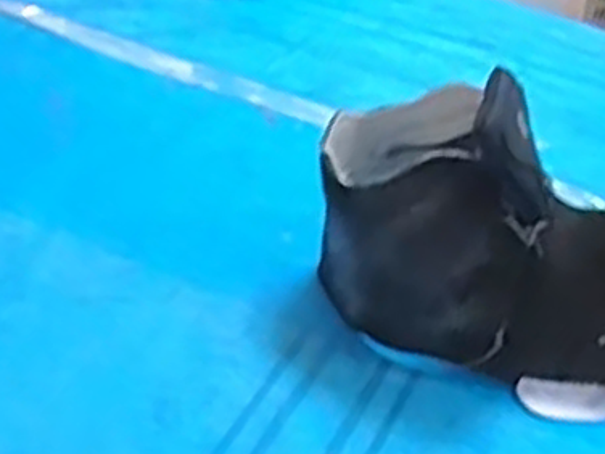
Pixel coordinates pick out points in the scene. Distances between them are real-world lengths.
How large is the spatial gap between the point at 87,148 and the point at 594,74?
59.1cm

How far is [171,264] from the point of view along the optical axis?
0.737 meters

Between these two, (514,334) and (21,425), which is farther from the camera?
(514,334)

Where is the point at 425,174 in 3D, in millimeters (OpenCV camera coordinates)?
(76, -32, 640)

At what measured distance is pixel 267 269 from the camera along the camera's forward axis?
750 mm

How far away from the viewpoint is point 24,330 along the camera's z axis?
662mm

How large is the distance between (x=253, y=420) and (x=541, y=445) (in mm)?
177

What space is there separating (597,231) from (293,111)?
15.36 inches

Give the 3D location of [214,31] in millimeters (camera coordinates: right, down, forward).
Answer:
(-96, -213, 1121)

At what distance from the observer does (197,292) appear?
0.716m

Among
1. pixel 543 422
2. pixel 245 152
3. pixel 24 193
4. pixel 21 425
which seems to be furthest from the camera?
pixel 245 152

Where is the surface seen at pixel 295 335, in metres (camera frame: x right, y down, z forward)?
(-0.005, 0.071, 0.693)

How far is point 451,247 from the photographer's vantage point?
65.0 cm

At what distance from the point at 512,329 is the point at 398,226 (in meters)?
0.098

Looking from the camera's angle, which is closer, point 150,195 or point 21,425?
point 21,425

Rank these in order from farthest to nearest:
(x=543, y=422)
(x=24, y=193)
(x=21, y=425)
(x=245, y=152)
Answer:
(x=245, y=152) → (x=24, y=193) → (x=543, y=422) → (x=21, y=425)

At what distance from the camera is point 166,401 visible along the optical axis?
2.053 ft

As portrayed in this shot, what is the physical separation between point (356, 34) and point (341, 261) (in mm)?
516

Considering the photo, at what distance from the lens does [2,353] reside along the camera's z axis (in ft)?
2.109

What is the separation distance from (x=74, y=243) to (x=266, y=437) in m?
0.221

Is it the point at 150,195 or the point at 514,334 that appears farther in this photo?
the point at 150,195

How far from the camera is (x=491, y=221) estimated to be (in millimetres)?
638

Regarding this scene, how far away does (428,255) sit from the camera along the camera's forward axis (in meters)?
0.657
